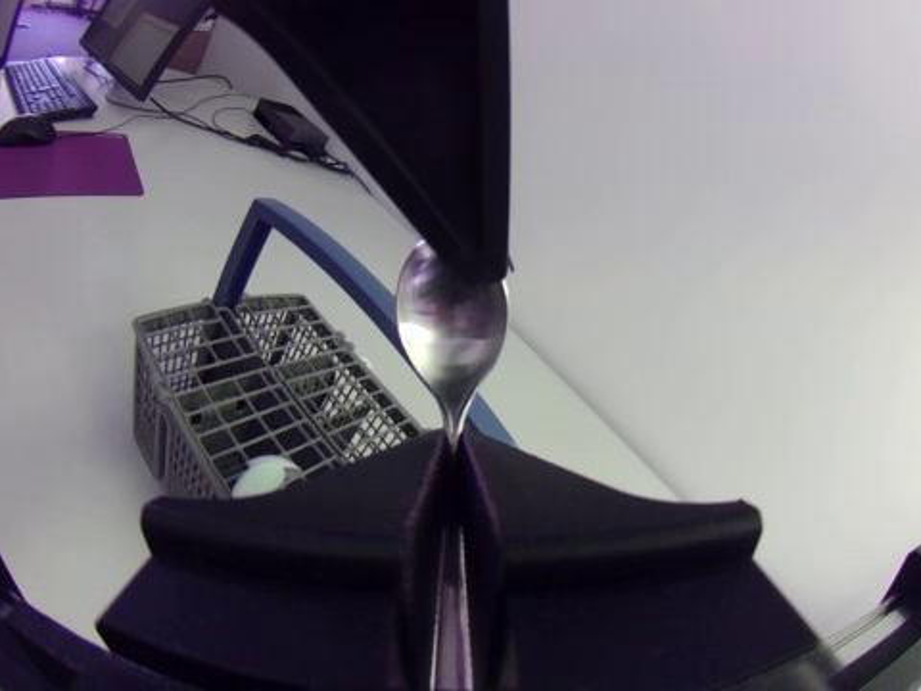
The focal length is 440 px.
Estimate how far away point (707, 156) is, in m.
0.59
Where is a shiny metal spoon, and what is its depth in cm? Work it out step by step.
Position in the image: (451, 313)
Edge pixels: (397, 326), (489, 369)
Apparent size = √((489 - 397)² + (369 - 326)²) = 102 px
Physical size ≈ 2.5 cm
Distance from the camera = focal length · physical size / apparent size = 440 · 2.5 / 102 = 10.8 cm
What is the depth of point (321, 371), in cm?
28.3
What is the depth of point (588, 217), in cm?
72.5
